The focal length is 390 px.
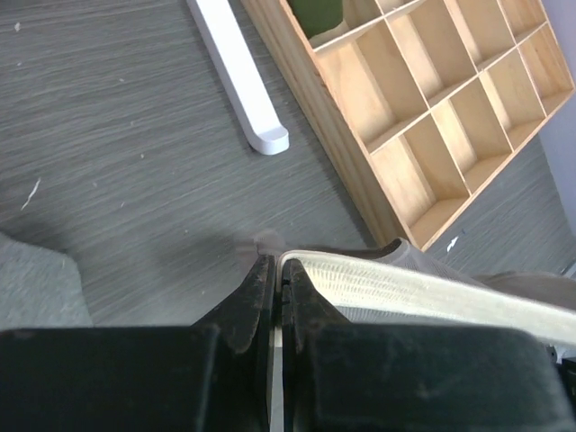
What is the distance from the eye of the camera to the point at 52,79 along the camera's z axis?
0.932 feet

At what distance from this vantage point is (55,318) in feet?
0.854

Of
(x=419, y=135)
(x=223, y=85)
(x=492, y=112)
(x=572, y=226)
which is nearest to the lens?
(x=223, y=85)

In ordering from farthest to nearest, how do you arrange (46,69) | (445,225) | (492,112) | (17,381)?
1. (492,112)
2. (445,225)
3. (46,69)
4. (17,381)

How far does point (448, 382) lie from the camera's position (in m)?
0.031

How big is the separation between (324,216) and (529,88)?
372 mm

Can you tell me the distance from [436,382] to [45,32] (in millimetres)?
352

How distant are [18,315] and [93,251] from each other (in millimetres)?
67

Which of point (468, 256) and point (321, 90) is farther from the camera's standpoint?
point (468, 256)

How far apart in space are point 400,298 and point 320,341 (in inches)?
5.40

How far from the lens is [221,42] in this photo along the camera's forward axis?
13.27 inches

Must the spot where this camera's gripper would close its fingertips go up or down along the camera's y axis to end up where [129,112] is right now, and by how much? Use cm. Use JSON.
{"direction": "up", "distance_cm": 10.2}

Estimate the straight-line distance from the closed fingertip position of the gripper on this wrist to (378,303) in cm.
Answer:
4.7

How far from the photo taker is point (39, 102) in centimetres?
27.8

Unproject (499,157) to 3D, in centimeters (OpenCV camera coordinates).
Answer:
(26.9, -7.5, 49.8)

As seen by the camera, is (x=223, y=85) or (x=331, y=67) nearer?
(x=223, y=85)

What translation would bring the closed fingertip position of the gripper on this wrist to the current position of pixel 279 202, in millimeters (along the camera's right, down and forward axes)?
(-3, -31, 222)

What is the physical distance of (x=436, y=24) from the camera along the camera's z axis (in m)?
0.473

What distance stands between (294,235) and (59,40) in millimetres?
250

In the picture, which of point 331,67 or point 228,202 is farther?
point 331,67

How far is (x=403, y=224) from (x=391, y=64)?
177 mm

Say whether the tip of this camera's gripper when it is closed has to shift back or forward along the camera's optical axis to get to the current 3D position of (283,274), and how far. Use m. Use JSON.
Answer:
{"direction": "back", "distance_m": 0.028}

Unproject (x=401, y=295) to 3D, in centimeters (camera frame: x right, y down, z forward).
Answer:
(4.7, 3.3, 16.2)

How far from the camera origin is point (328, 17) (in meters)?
0.375

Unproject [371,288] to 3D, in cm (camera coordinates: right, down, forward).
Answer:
(3.4, 2.9, 15.7)

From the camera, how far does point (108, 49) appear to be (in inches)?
12.06

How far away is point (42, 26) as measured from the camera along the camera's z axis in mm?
285
